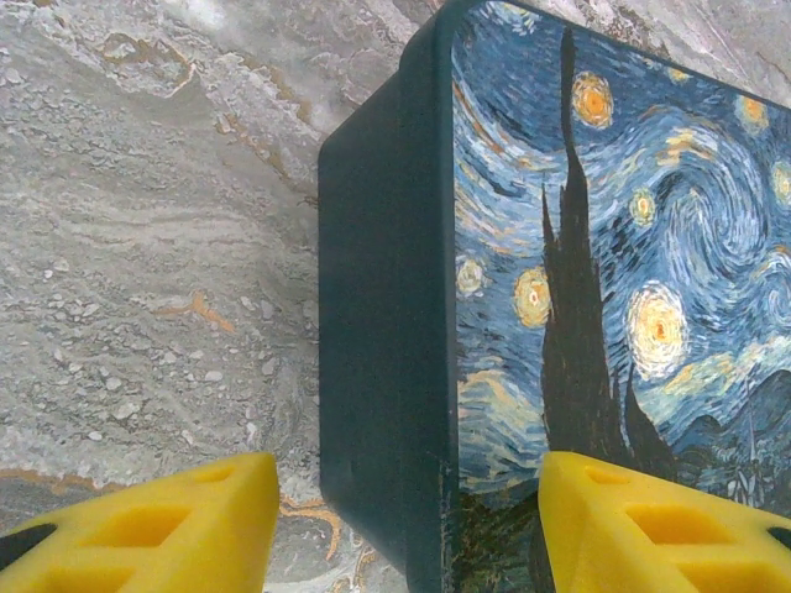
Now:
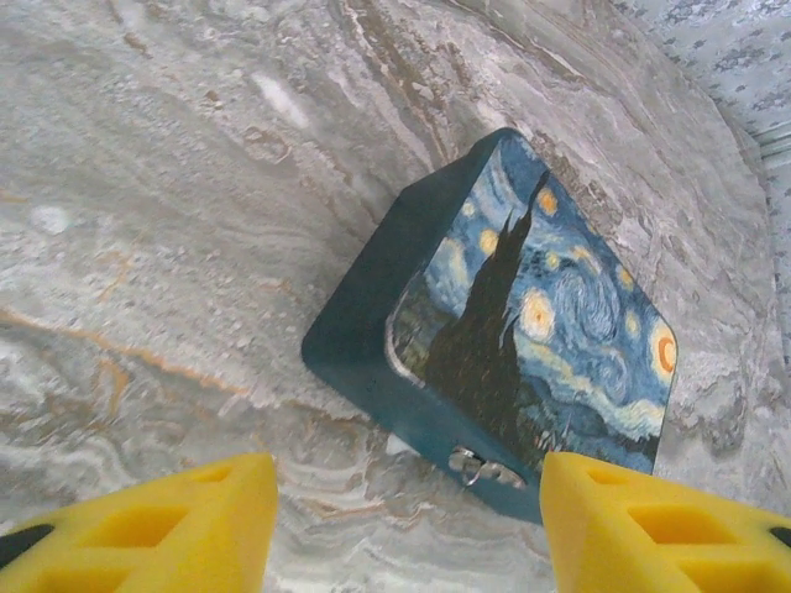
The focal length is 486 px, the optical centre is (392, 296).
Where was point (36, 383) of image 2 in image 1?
out of view
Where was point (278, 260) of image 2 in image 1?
[183, 263]
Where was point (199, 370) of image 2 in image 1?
[49, 467]
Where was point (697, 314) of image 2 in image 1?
out of view
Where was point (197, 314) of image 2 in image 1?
[35, 376]
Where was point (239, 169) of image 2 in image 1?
[96, 114]
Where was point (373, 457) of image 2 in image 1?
[368, 546]
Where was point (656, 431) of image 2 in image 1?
out of view
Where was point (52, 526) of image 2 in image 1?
on the gripper
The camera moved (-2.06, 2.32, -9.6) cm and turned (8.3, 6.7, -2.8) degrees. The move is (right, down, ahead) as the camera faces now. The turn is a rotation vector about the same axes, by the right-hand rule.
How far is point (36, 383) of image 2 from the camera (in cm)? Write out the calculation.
Same point in image 1: out of view, so can't triangulate
Depth ~ 16.3 cm
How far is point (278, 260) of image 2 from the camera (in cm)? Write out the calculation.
Same point in image 1: (183, 263)
Lens distortion: small
Without the rotation = (183, 263) rotated by (-8.3, -6.7, 2.8) degrees = (112, 321)
Parallax in x = 112 - 278 = -166 px
Pixels from centre = 112 - 392 = -280 px
Depth = (focal length * move right - pixels from centre * move ahead) / parallax = (486 * (-2.06) - (-280) * (-9.6)) / (-166) = (-1001.16 - 2688) / (-166) = -3689.16 / (-166) = 22.2 cm
